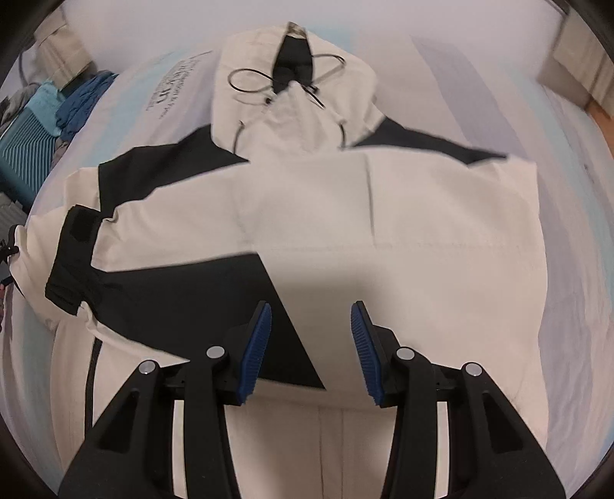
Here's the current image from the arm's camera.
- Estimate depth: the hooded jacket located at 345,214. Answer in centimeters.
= 16.8
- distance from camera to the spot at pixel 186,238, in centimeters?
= 17.9
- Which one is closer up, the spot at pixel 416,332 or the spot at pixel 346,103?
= spot at pixel 416,332
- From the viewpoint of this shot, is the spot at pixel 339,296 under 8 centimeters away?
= No.
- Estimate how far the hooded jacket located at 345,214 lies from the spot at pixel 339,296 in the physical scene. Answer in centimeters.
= 5.9
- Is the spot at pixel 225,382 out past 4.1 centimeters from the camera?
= Yes.
